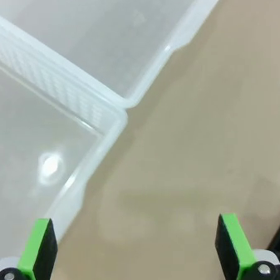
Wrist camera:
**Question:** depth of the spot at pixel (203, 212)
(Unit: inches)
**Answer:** 10.8 in, roughly.

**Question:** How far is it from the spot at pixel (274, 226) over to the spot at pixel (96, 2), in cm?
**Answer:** It's about 29.6 cm.

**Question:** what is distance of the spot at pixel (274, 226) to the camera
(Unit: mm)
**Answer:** Approximately 279 mm.

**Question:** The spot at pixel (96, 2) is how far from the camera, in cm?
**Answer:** It's about 28.9 cm away.

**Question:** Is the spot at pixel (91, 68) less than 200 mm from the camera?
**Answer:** no

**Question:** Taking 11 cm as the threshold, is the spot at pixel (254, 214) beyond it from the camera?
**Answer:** yes

